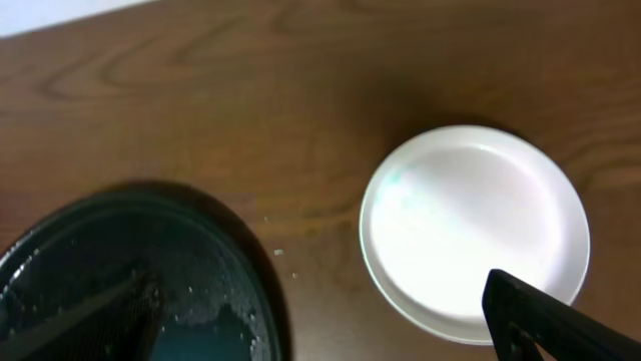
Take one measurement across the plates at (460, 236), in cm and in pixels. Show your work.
True size: about 19.8 cm
Opposite edges: (375, 281), (569, 180)
Apparent size = sqrt((569 - 375)^2 + (281 - 180)^2) = 219 px
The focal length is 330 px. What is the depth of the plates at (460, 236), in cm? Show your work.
Distance = focal length * true size / apparent size = 330 * 19.8 / 219 = 29.8 cm
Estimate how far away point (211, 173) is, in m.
0.373
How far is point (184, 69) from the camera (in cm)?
41.7
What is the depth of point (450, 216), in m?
0.312
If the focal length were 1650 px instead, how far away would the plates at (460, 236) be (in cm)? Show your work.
Distance = focal length * true size / apparent size = 1650 * 19.8 / 219 = 149.2 cm
